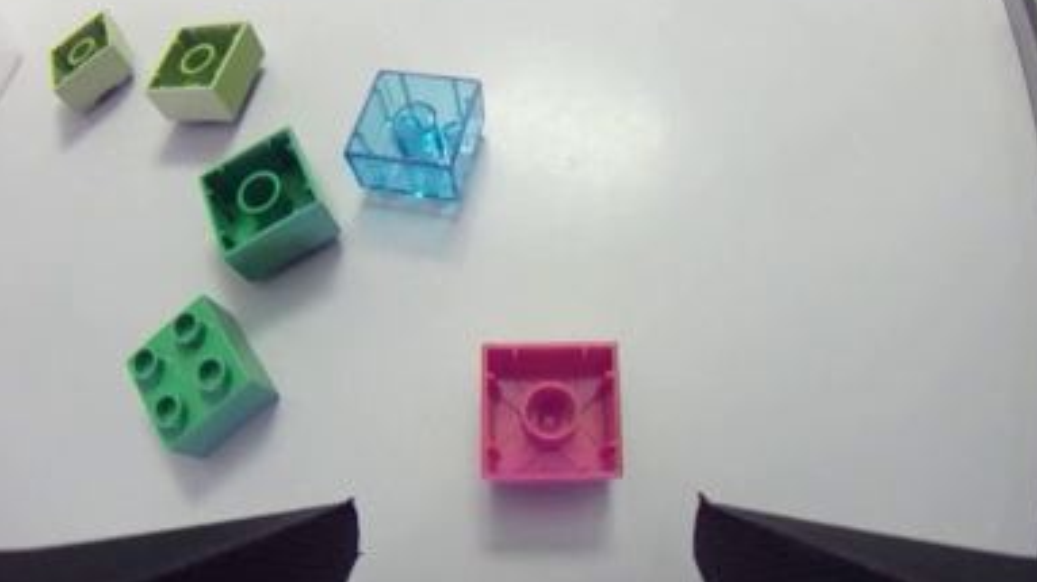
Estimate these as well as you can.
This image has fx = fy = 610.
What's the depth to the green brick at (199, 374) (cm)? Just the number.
14.4
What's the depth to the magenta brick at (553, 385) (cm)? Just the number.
14.0
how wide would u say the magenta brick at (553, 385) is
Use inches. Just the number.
1.3
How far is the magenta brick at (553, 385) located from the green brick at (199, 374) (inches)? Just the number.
3.6
